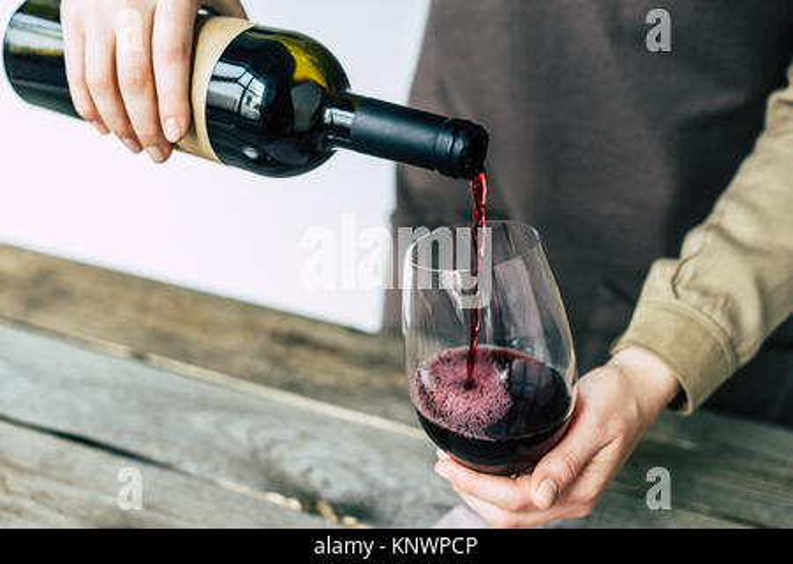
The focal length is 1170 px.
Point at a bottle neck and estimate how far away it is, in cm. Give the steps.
Location: (406, 134)
Endpoints: (323, 115), (485, 154)
Apparent size = √((485 − 323)² + (154 − 115)²) = 167 px
True size ≈ 8.4 cm
Depth = focal length × true size / apparent size = 1170 × 8.4 / 167 = 58.9 cm
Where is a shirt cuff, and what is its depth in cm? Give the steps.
Location: (682, 348)
Endpoints: (637, 307), (721, 383)
Apparent size = √((721 − 637)² + (383 − 307)²) = 113 px
True size ≈ 6.8 cm
Depth = focal length × true size / apparent size = 1170 × 6.8 / 113 = 70.4 cm
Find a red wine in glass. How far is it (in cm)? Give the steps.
Location: (492, 408)
Endpoints: (411, 388), (566, 423)
Apparent size = √((566 − 411)² + (423 − 388)²) = 159 px
True size ≈ 8.3 cm
Depth = focal length × true size / apparent size = 1170 × 8.3 / 159 = 61.1 cm
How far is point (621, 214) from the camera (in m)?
0.88
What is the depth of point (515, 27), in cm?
83.5
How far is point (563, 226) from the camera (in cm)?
90.1
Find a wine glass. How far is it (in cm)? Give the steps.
Location: (487, 346)
Endpoints: (466, 228), (510, 473)
Apparent size = √((510 − 466)² + (473 − 228)²) = 249 px
True size ≈ 12.9 cm
Depth = focal length × true size / apparent size = 1170 × 12.9 / 249 = 60.6 cm
